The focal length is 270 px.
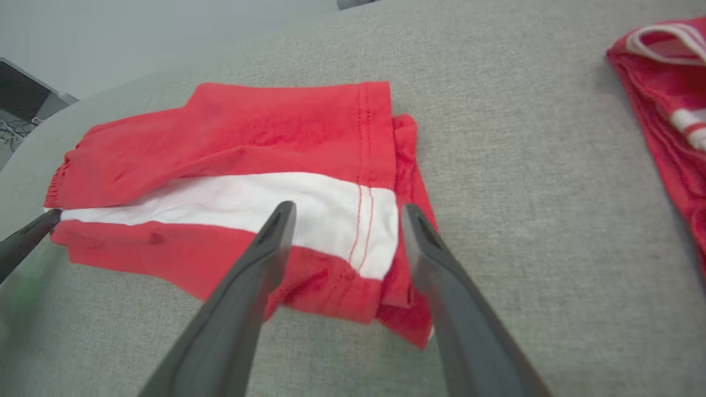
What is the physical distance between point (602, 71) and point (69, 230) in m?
0.364

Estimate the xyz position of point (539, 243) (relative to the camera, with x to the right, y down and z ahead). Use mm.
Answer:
(85, 22, 120)

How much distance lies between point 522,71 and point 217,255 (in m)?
0.208

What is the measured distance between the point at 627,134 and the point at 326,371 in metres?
0.186

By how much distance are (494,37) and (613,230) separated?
0.468 feet

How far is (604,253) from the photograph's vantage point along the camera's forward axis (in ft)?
0.364

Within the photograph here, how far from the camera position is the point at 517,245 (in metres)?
0.122

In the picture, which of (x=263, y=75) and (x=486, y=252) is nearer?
(x=486, y=252)

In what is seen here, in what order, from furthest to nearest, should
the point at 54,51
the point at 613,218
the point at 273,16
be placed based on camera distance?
1. the point at 54,51
2. the point at 273,16
3. the point at 613,218

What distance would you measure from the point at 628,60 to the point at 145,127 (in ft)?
1.010

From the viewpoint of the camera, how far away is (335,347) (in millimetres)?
129

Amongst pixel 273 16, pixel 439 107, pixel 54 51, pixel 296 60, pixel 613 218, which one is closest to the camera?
pixel 613 218

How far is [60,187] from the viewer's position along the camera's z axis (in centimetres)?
21.2

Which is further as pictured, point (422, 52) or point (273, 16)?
point (273, 16)

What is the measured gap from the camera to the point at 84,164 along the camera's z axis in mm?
204

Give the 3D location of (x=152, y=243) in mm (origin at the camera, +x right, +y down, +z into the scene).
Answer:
(-126, 31, 168)

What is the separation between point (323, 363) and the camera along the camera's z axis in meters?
0.128

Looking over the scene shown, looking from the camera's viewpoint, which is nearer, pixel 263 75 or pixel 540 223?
pixel 540 223

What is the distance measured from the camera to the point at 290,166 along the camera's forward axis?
0.151 metres

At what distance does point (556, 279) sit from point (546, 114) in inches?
3.45

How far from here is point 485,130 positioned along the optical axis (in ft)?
0.495

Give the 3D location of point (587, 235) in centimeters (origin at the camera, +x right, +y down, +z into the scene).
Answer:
(10.4, 1.8, 11.5)

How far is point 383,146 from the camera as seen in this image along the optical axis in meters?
0.144
